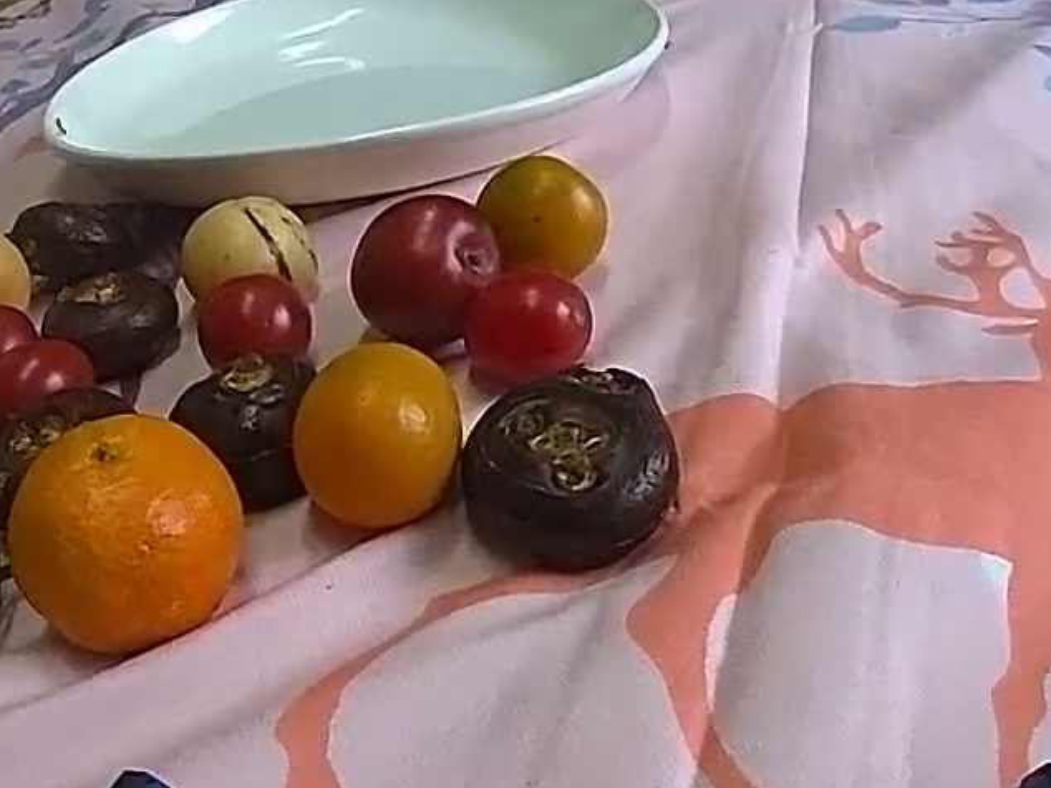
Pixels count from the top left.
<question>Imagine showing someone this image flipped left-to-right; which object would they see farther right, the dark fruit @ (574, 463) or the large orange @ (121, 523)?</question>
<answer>the large orange</answer>
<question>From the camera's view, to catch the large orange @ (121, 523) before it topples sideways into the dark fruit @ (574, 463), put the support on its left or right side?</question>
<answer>right</answer>
